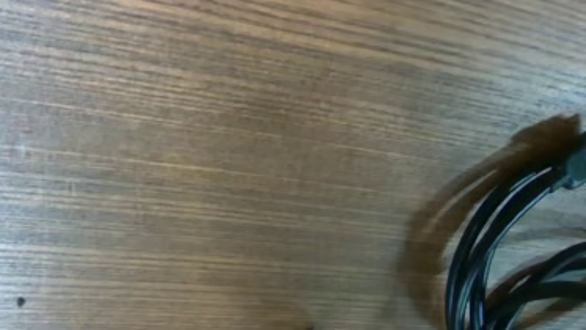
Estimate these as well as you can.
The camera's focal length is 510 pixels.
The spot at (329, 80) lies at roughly 6.8 in from the camera.
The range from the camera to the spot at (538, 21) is 6.9 in.
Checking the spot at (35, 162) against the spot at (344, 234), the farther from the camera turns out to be the spot at (344, 234).
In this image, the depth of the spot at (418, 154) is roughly 7.3 in.
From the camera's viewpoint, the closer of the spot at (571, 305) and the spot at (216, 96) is the spot at (216, 96).
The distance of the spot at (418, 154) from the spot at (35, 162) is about 5.1 in.
